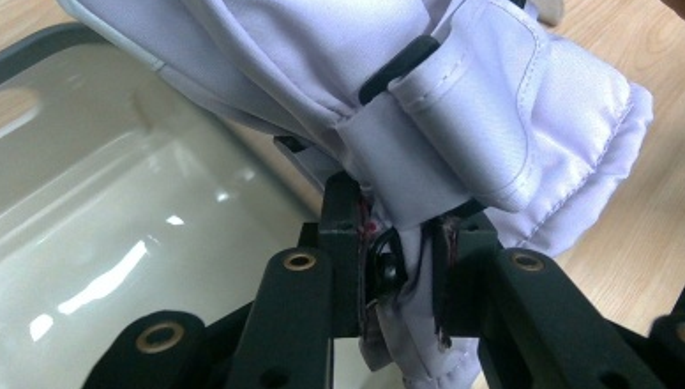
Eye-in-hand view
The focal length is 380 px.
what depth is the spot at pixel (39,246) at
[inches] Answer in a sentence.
The spot at pixel (39,246) sits about 9.2 in away.
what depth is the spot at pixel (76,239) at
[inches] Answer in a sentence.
The spot at pixel (76,239) sits about 9.3 in away.
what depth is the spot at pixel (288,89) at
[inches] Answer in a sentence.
The spot at pixel (288,89) sits about 3.2 in away.
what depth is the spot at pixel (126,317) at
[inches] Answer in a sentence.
The spot at pixel (126,317) sits about 8.9 in away.
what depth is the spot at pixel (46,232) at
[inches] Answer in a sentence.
The spot at pixel (46,232) sits about 9.3 in away.
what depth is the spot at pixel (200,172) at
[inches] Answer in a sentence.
The spot at pixel (200,172) sits about 10.3 in away.
